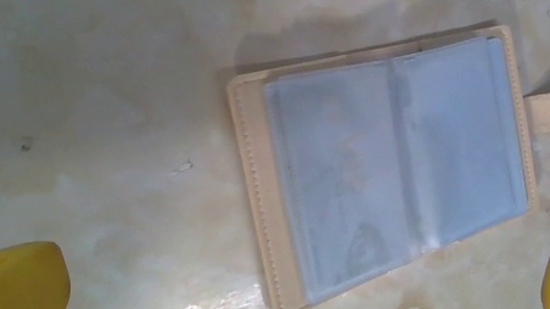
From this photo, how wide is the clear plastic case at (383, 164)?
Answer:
9.4 centimeters
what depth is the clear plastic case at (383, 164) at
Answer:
21.9 centimeters
